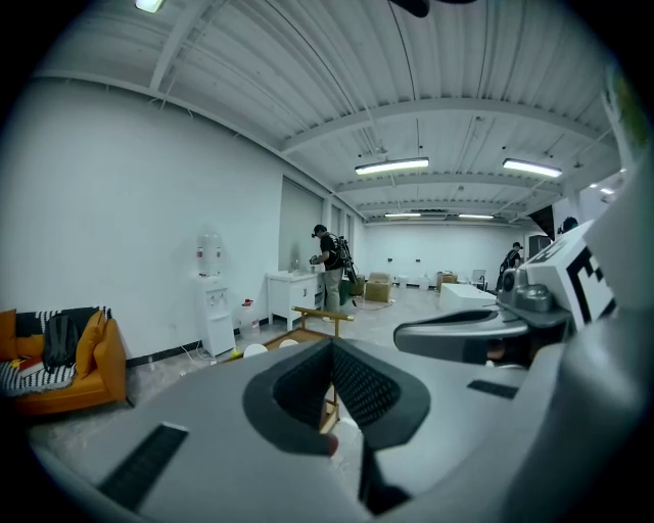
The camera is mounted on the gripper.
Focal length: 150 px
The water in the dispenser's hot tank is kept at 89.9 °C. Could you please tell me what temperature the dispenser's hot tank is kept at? 89.9 °C
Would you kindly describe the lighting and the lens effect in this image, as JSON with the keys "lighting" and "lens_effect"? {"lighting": "bright ceiling strip lights with a cool tint", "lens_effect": "strong fisheye distortion with dark corners"}
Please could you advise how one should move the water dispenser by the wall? Unplug it and take off the water bottle first, then keep it upright while moving it.
Does the camera see the spot at pixel (x=380, y=129) at a greater distance than the point at (x=325, y=316)? Reply YES or NO. YES
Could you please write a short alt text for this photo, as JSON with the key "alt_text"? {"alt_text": "Wide-angle view of a large white room with an orange sofa, a water dispenser and people in dark tops, seen past a grey gripper."}
is the camera less than 2 m away from the spot at pixel (x=320, y=300)
Reply YES or NO. NO
